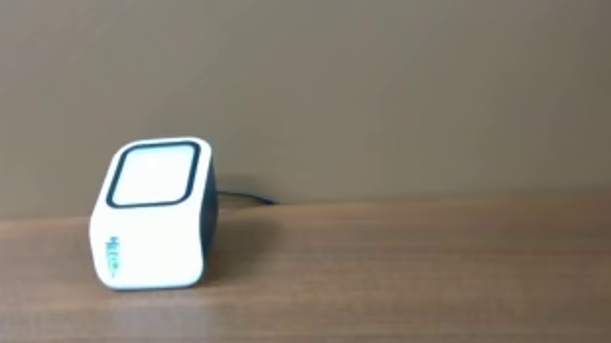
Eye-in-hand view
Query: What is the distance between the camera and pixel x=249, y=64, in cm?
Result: 59.9 centimetres
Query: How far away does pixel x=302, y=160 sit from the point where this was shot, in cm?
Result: 63.1 centimetres
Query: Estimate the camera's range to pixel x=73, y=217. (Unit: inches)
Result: 26.2 inches
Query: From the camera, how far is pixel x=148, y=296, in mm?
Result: 503 millimetres
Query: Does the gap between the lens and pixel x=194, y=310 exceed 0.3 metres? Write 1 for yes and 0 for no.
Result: 1
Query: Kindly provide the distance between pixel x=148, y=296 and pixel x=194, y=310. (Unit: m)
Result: 0.048 metres
